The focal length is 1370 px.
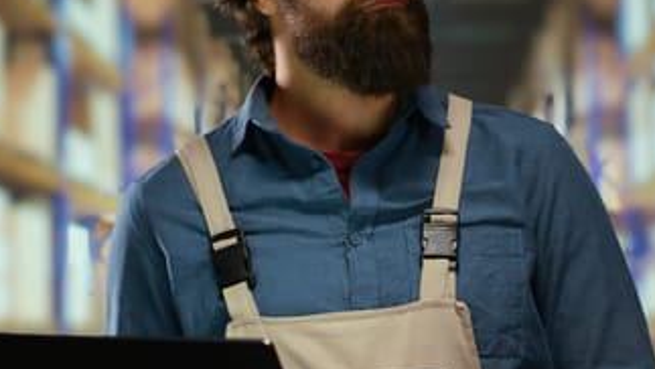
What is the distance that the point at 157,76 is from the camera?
362 cm

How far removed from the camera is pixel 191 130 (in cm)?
219

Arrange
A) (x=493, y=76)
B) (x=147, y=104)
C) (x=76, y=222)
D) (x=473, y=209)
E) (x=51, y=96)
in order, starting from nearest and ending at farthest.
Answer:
(x=473, y=209) < (x=76, y=222) < (x=493, y=76) < (x=147, y=104) < (x=51, y=96)

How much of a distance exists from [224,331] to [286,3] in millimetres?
430

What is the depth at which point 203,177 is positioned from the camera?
5.19 feet

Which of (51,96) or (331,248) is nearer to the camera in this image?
(331,248)

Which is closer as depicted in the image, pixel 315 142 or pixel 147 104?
pixel 315 142

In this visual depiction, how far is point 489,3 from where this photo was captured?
3789 mm

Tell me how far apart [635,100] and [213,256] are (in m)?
6.15

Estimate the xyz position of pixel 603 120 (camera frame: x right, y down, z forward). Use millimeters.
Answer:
(1556, -360, 7749)

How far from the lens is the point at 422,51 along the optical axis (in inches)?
65.0

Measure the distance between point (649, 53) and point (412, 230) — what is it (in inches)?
217

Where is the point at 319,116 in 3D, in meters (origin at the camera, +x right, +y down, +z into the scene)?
(-0.01, -0.09, 1.72)

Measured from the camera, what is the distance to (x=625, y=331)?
1.49 metres

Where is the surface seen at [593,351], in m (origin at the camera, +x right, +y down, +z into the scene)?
(0.29, 0.18, 1.49)

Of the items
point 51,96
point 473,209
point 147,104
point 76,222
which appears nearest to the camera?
point 473,209

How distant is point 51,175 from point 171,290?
14.1ft

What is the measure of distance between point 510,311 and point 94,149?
5.03 meters

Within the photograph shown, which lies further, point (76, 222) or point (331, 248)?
point (76, 222)

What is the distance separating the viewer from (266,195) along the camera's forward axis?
1.59 m

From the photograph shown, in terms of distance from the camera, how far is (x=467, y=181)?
5.08 ft

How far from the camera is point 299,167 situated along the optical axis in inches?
62.8

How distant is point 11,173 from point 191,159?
13.4ft
